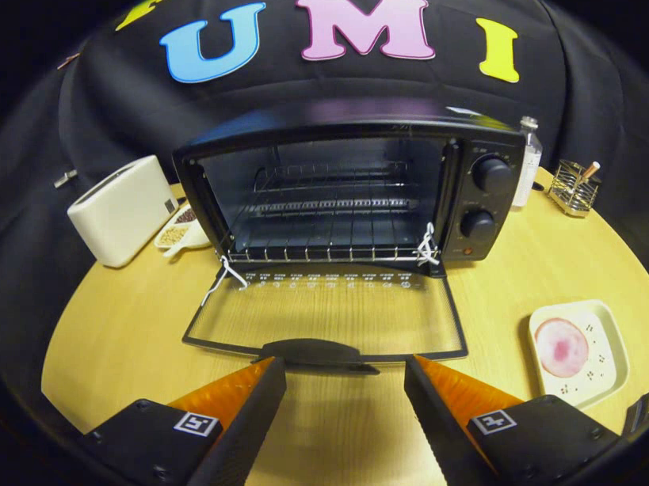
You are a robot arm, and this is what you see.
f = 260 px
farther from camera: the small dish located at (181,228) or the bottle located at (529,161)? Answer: The small dish
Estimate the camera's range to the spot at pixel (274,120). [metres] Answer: 0.226m
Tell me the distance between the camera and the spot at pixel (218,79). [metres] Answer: 0.547m
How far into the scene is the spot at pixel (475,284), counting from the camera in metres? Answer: 0.271m
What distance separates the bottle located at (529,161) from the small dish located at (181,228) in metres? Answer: 0.624m
